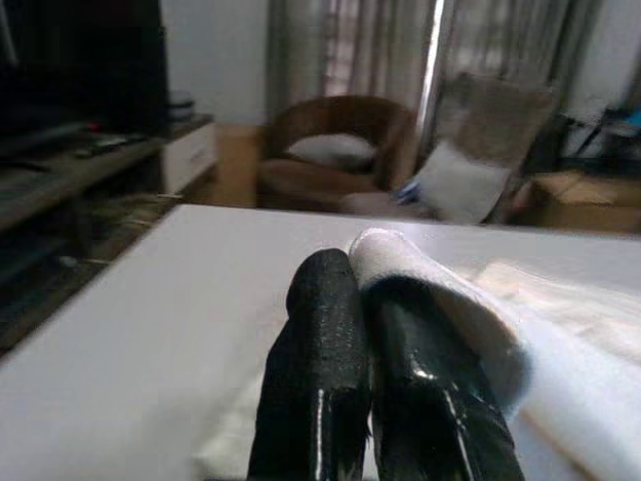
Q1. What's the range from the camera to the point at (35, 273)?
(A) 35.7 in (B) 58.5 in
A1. (A)

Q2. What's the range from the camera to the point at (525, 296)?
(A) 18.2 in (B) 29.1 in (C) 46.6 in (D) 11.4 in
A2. (A)

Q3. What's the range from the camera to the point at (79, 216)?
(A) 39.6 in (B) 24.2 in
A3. (A)

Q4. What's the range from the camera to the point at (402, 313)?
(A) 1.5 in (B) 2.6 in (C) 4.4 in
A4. (B)

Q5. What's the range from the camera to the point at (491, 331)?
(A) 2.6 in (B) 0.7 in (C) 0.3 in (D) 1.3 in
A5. (A)

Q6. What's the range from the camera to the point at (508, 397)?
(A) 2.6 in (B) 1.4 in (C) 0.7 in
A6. (A)

